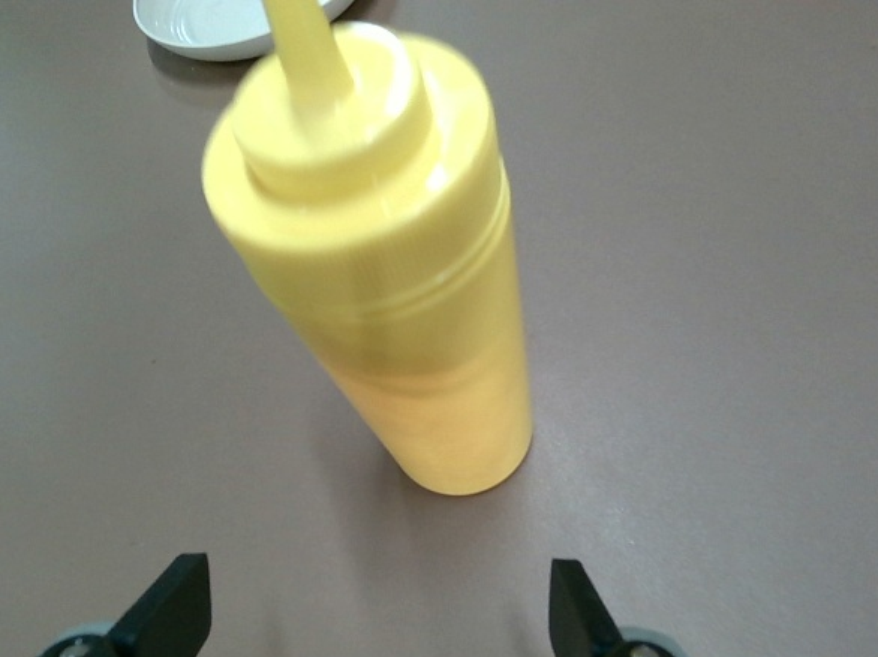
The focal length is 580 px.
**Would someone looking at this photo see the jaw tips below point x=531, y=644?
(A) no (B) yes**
(A)

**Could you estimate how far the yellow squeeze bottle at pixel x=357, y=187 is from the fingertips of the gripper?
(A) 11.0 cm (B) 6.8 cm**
(A)

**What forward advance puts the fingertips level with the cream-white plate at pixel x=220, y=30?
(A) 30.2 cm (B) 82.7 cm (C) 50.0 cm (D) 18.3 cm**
(A)

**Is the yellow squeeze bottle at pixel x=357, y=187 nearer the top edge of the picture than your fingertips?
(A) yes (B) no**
(A)

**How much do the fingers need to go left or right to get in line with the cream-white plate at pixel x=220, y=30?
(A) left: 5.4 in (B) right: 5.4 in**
(A)

